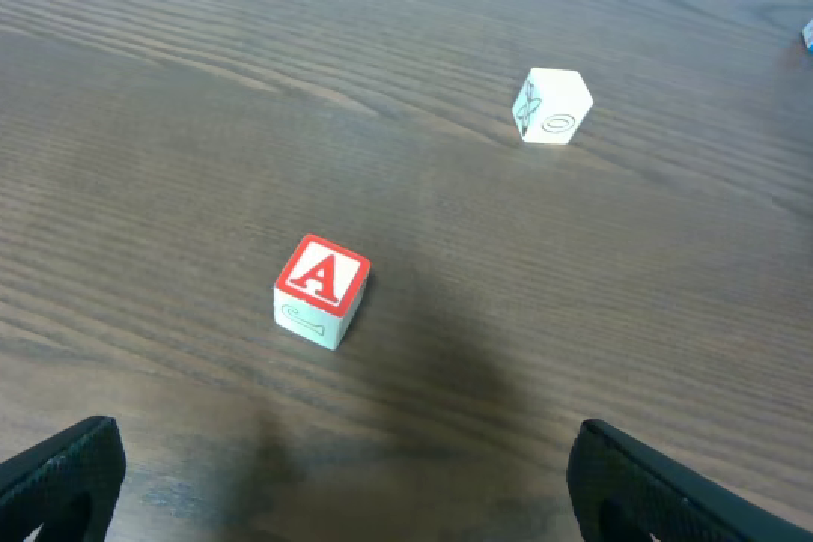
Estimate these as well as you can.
Seen from the camera, the cube at <319, 285> lies at a depth of 18.7cm.
The physical width of the cube at <319, 285> comes out to 3.2cm.
